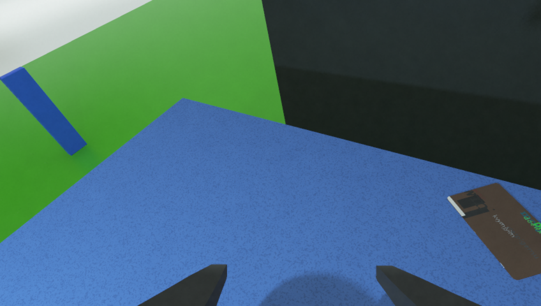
Tool tip moves 10 centimetres along its heading. Still short of the card afterwards? -> yes
left or right of the gripper, the card? -> right
